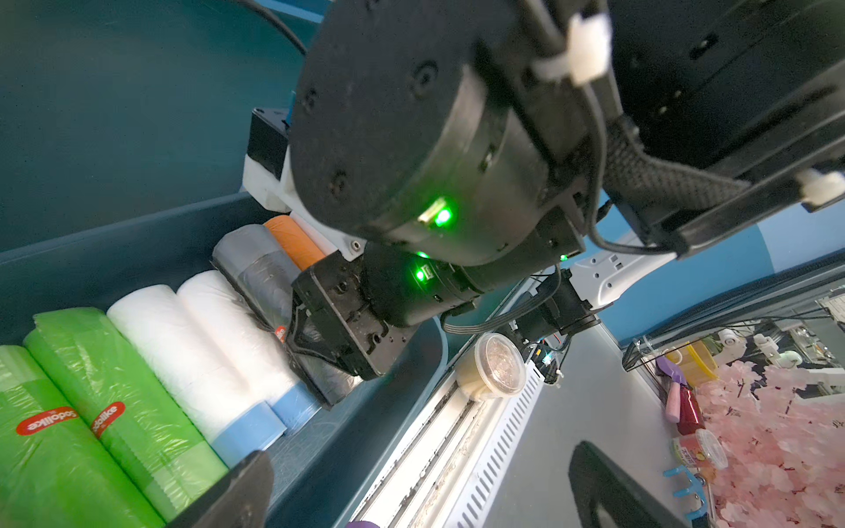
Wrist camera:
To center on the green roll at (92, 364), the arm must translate left.
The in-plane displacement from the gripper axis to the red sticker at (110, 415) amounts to 0.185 m left and 0.059 m down.
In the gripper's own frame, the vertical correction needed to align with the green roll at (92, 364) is 0.036 m down.
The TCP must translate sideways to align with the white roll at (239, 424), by 0.124 m left.
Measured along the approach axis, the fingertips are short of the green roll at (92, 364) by 0.079 m.
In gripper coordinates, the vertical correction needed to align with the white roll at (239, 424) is 0.089 m down.
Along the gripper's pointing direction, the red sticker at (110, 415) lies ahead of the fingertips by 0.063 m.
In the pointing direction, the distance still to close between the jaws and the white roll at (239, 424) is 0.081 m.
